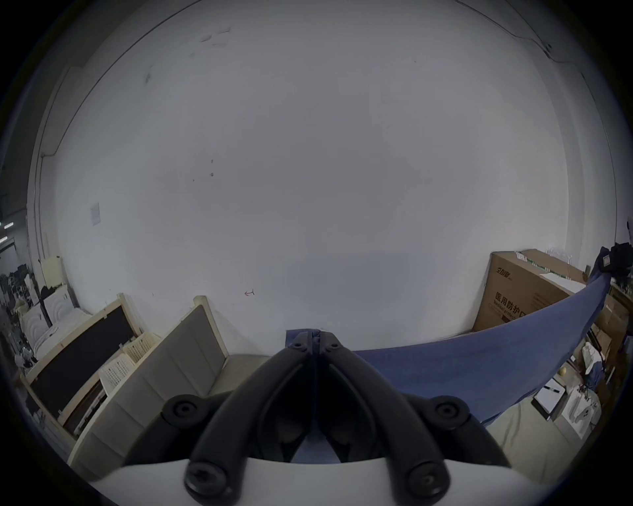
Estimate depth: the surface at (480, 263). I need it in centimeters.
The depth is 72.7 cm.
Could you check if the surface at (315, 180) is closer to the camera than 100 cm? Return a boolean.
true
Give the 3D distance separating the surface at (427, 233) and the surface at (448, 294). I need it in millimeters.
About 354 mm.
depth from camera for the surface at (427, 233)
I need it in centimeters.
Close to 70.8 cm.
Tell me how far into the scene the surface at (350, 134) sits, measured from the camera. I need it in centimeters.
Estimated at 61.9 cm.
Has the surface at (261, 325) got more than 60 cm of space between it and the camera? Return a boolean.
true
